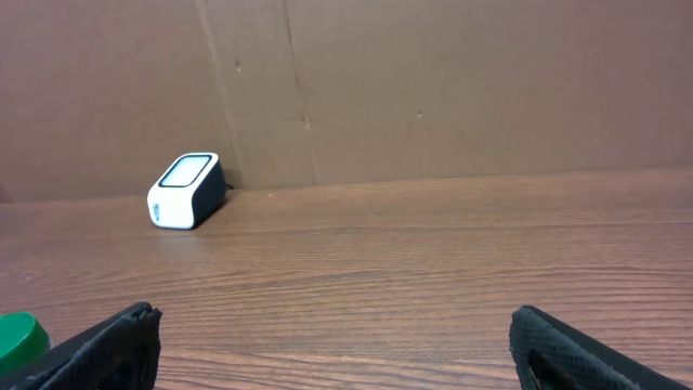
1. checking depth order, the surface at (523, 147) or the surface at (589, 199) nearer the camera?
The surface at (589, 199)
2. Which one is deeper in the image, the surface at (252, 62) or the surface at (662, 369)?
The surface at (252, 62)
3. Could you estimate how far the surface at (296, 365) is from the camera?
30.3 centimeters
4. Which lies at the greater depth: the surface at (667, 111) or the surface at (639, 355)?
The surface at (667, 111)
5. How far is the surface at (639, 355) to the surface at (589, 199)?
26.9 centimeters
